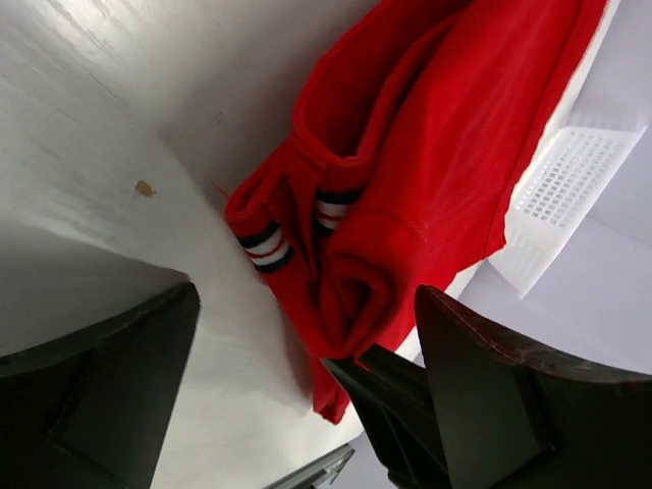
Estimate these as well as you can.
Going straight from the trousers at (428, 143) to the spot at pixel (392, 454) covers 16.1 cm.
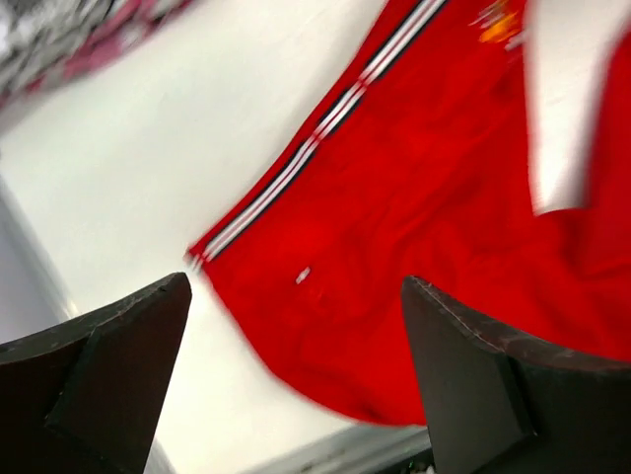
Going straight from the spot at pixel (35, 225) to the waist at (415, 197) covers 41.6 cm.
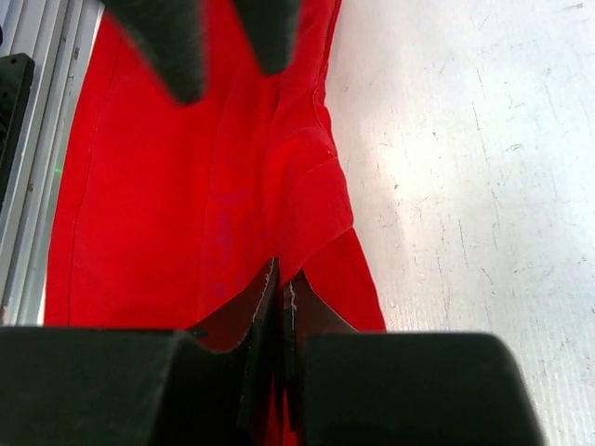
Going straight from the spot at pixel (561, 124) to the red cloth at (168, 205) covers 26.5 cm.
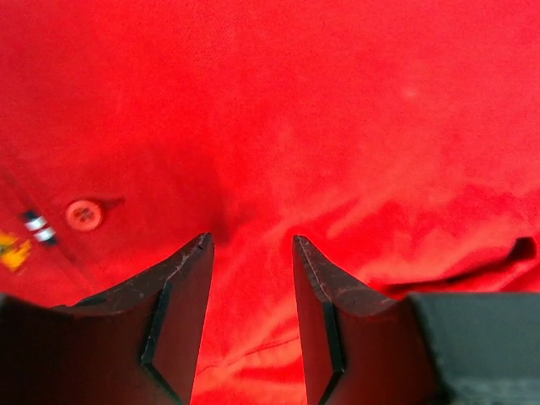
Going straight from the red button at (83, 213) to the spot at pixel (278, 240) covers 9.8 cm.
